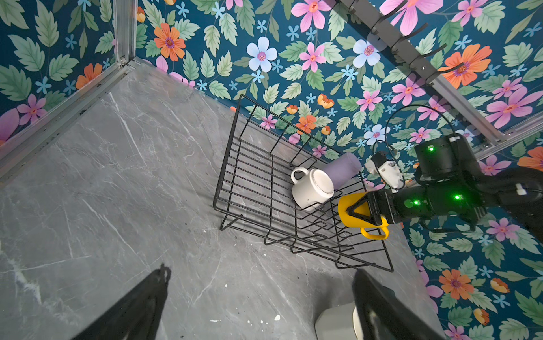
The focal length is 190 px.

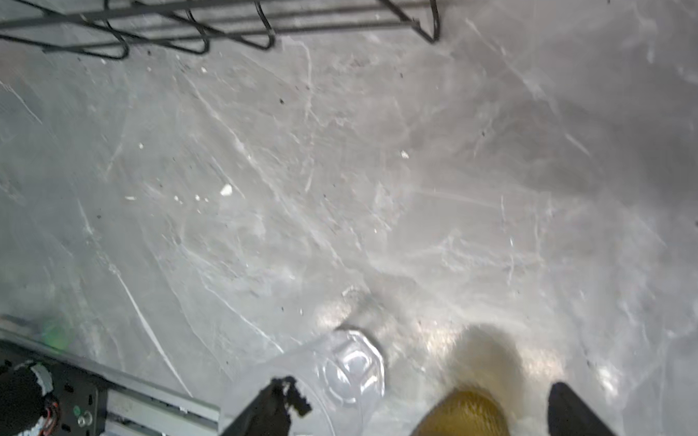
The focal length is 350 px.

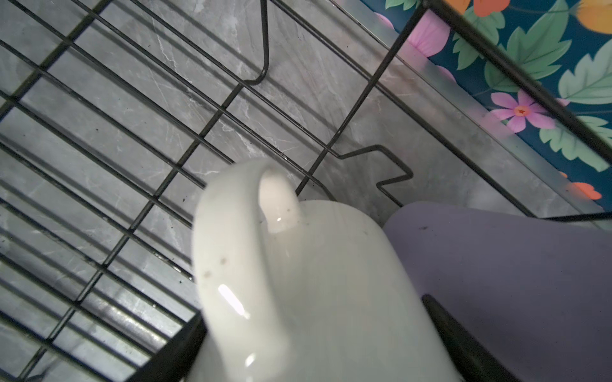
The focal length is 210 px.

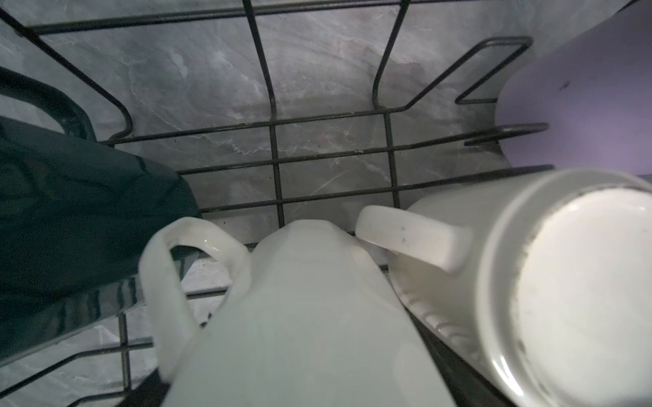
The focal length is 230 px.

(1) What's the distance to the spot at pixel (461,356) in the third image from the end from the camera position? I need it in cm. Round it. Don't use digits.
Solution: twenty-five centimetres
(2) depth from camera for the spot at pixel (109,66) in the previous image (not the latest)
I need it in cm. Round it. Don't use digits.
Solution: seventeen centimetres
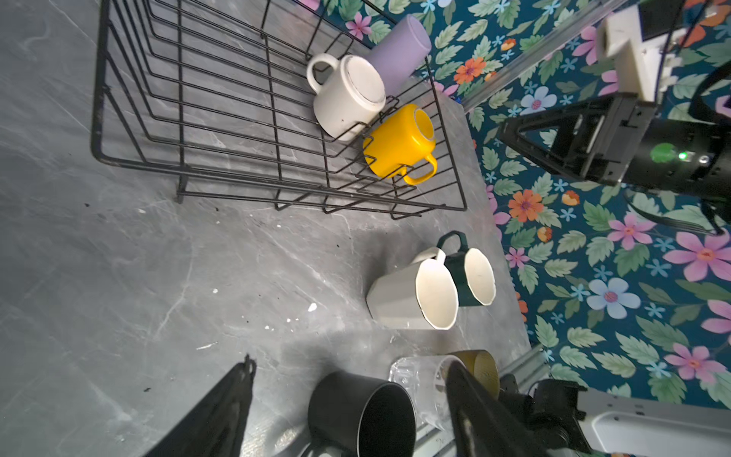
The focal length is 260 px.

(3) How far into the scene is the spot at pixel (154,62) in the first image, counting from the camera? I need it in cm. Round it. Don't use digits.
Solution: fifty-nine centimetres
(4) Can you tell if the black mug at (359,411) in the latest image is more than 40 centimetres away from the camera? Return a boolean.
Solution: false
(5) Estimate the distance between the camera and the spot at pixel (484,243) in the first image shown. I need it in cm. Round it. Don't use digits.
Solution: sixty-three centimetres
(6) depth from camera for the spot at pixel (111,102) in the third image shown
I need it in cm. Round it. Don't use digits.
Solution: seventeen centimetres
